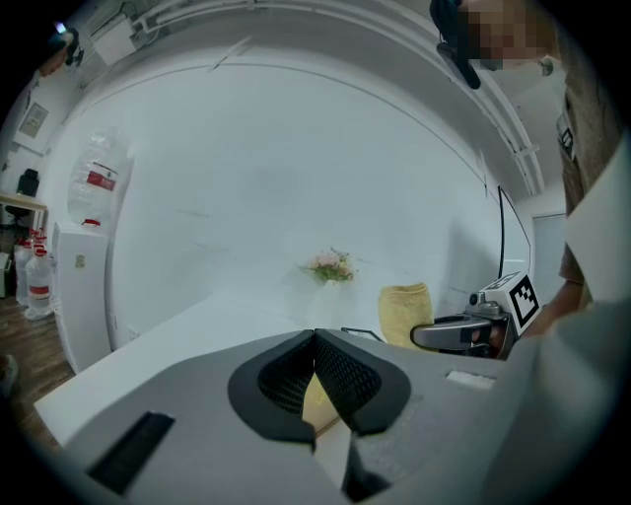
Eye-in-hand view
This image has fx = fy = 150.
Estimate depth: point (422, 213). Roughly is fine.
Its depth is about 69 cm.
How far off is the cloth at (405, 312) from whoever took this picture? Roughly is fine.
17 cm.
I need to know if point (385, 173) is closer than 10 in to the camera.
no
